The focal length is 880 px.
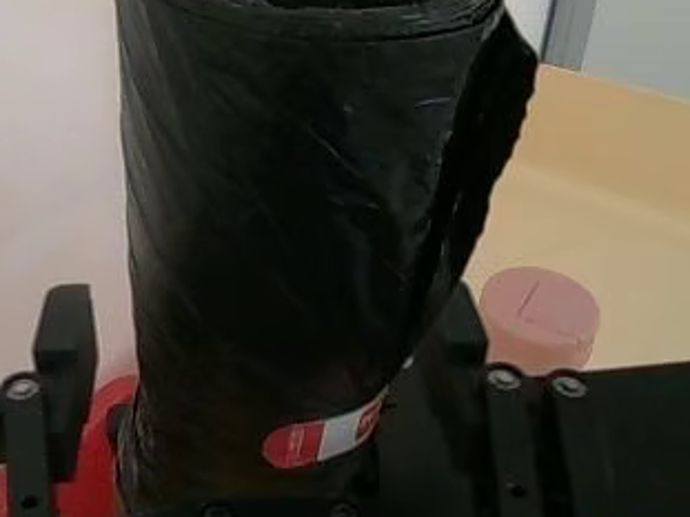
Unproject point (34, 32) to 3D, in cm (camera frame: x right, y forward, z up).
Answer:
(-8.9, 24.1, 6.5)

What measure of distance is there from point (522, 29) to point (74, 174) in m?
0.553

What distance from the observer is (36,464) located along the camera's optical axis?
14.0 centimetres

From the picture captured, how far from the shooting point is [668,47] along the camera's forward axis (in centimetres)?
78.6

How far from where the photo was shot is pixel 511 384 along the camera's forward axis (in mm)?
165

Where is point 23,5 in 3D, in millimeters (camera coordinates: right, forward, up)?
(-90, 234, 71)

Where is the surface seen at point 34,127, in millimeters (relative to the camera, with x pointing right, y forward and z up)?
(-95, 256, 40)

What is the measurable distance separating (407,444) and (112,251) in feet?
0.636

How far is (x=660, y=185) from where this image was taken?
55.4 cm

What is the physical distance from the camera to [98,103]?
0.280 meters

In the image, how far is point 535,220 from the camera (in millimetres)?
577

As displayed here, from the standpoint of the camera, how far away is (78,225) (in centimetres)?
29.5

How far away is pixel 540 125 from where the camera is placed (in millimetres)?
590

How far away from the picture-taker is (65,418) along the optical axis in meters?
0.151

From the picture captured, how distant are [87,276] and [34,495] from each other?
182 millimetres
